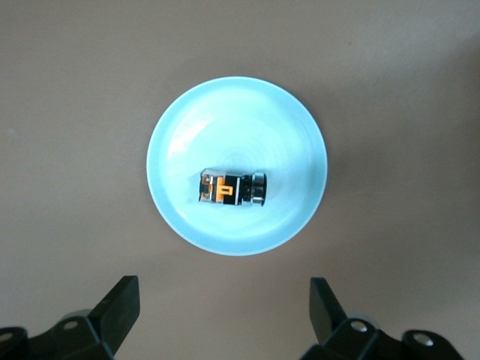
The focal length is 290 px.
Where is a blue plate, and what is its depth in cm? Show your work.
Position in the image: (244, 125)
Endpoints: (146, 166), (326, 166)
Apparent span = 326 − 146 = 180 px
True span ≈ 18.6 cm
Depth = focal length × true span ÷ apparent span = 290 × 18.6 ÷ 180 = 30.0 cm
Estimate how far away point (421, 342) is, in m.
0.093
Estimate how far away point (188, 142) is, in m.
0.308
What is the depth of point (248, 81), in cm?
28.5
